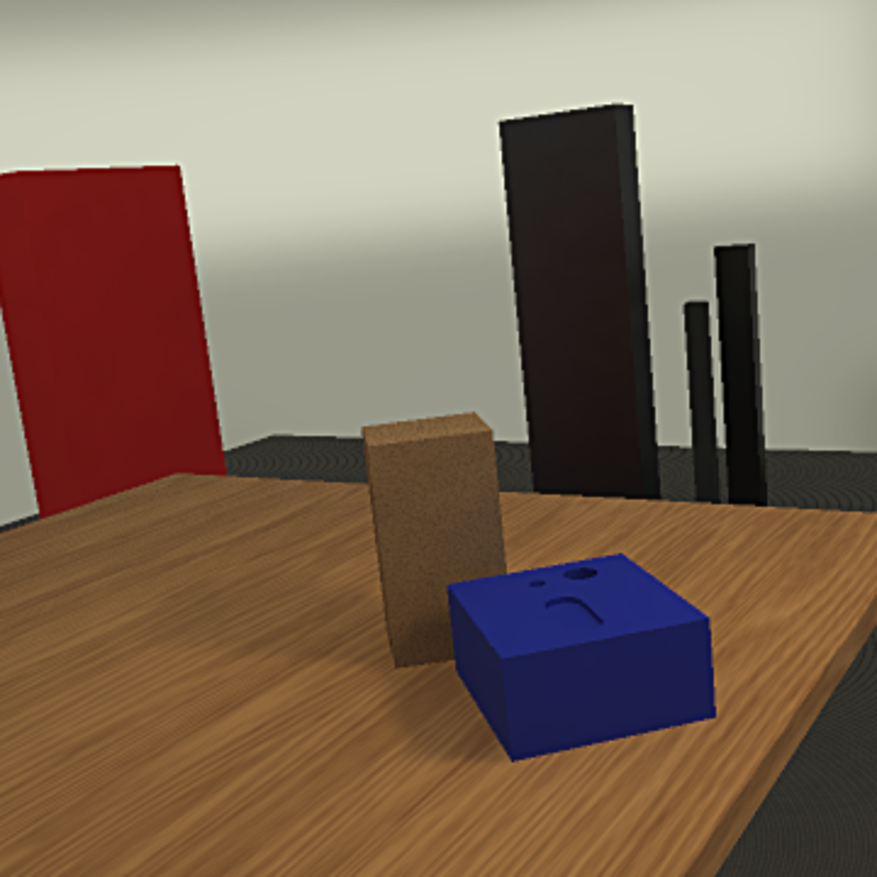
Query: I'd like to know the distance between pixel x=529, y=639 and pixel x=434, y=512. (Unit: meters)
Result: 0.173m
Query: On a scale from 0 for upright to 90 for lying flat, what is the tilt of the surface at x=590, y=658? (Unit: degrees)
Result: 0 degrees
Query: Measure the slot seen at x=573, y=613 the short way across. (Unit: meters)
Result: 0.028m
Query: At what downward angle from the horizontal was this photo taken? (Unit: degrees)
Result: 12 degrees
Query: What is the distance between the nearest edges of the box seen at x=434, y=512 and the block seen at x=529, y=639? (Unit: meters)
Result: 0.019m
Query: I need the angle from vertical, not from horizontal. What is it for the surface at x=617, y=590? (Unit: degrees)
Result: 90 degrees
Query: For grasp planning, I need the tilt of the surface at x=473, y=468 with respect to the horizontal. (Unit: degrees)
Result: 90 degrees
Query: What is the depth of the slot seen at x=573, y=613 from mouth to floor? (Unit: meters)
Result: 0.005m
